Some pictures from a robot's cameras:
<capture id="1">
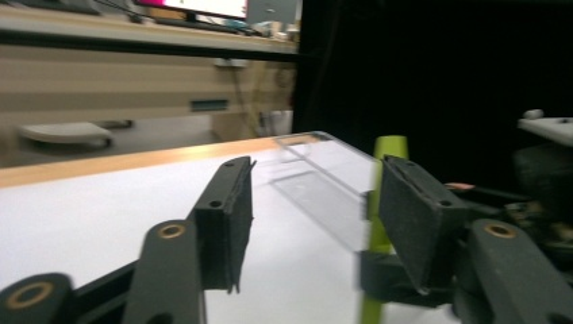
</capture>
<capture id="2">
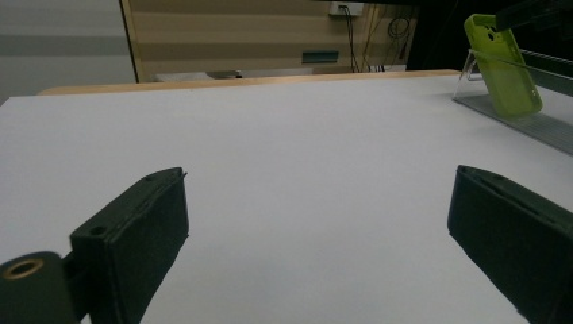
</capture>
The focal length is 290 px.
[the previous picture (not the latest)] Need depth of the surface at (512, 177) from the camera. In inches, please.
39.5
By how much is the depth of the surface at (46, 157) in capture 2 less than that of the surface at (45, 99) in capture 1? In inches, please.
36.0
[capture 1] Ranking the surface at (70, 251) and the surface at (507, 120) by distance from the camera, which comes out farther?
surface at (507, 120)
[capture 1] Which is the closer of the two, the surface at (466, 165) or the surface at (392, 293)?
surface at (392, 293)
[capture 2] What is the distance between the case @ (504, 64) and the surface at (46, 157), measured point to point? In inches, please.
19.9
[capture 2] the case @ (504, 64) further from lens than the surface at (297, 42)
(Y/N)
N
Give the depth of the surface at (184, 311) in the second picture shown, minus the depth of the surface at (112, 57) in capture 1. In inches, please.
-42.5
